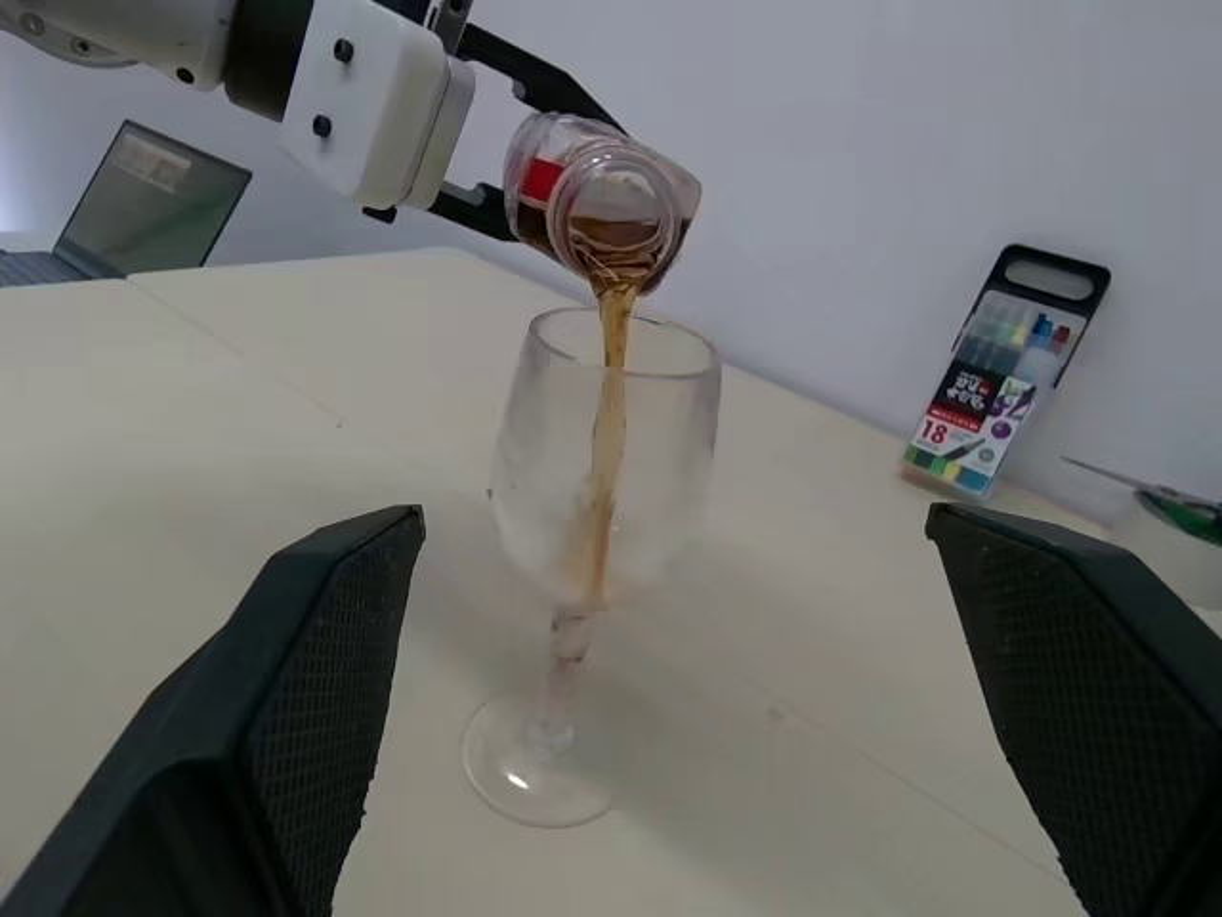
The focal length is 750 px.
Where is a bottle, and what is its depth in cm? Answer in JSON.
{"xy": [600, 201], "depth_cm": 20.9}
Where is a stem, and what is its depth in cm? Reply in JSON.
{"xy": [575, 619], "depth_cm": 25.2}
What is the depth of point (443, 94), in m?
0.185
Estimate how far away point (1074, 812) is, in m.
0.072
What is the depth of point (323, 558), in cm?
7.6
